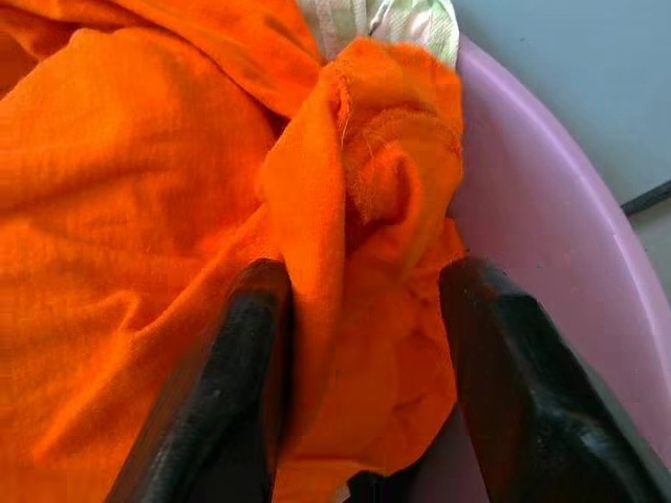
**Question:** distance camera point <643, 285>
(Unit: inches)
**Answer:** Somewhere near 6.8 inches.

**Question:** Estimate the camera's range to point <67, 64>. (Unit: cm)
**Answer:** It's about 11.6 centimetres away.

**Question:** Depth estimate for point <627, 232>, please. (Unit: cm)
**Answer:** I'd say 18.0 centimetres.

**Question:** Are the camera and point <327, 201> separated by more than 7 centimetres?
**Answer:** yes

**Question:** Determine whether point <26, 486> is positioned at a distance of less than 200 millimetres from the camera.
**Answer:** yes

